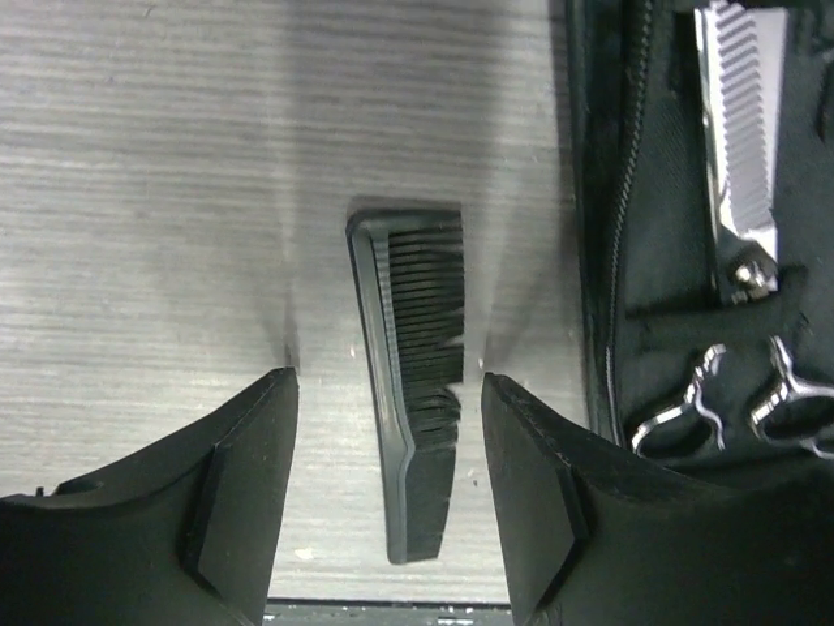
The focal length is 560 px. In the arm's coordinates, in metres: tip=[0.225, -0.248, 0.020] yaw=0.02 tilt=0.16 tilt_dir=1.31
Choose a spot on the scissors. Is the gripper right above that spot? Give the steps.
Scissors: pixel (802, 407)
Spot straight below the gripper: (385, 380)
Offset right in the image ≈ 0.115 m
Offset up in the image ≈ -0.009 m
Image right, in the arm's axes = (cos(yaw), sin(yaw)) = (cos(0.02), sin(0.02)) = (1.000, 0.020)
Image up, in the arm's axes = (-sin(yaw), cos(yaw)) = (-0.020, 1.000)
Move = offset right × image right + offset up × image up = 0.115 × (1.000, 0.020) + (-0.009) × (-0.020, 1.000) = (0.115, -0.007) m
Goal = tip + move = (0.225, -0.248) + (0.115, -0.007) = (0.340, -0.255) m
Length of the move = √(0.115² + (-0.007)²) = 0.115 m
Lined up (within 0.02 m)? 0.115 ≥ 0.02, so no
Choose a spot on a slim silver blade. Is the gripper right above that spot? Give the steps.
Slim silver blade: pixel (740, 35)
Spot straight below the gripper: (385, 380)
Offset right in the image ≈ 0.056 m
Offset up in the image ≈ 0.088 m
Image right, in the arm's axes = (cos(yaw), sin(yaw)) = (cos(0.02), sin(0.02)) = (1.000, 0.020)
Image up, in the arm's axes = (-sin(yaw), cos(yaw)) = (-0.020, 1.000)
Move = offset right × image right + offset up × image up = 0.056 × (1.000, 0.020) + 0.088 × (-0.020, 1.000) = (0.054, 0.089) m
Goal = tip + move = (0.225, -0.248) + (0.054, 0.089) = (0.279, -0.159) m
Length of the move = √(0.054² + 0.089²) = 0.104 m
Lined up (within 0.02 m)? 0.104 ≥ 0.02, so no
